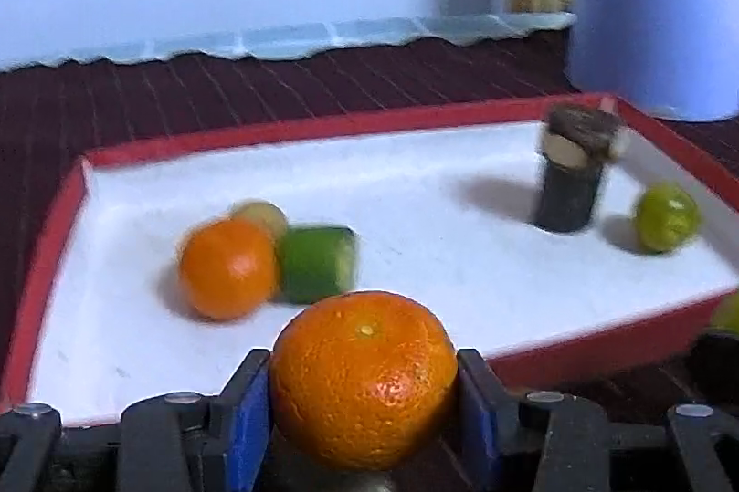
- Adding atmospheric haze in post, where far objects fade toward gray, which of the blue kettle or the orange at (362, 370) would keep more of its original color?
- the orange
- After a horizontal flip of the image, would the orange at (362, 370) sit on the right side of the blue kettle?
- yes
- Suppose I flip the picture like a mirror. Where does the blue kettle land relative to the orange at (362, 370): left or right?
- left
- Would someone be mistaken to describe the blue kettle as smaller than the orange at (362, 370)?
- yes
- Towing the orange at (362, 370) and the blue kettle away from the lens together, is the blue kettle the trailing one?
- no
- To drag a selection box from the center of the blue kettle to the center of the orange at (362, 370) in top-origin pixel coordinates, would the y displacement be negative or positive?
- positive
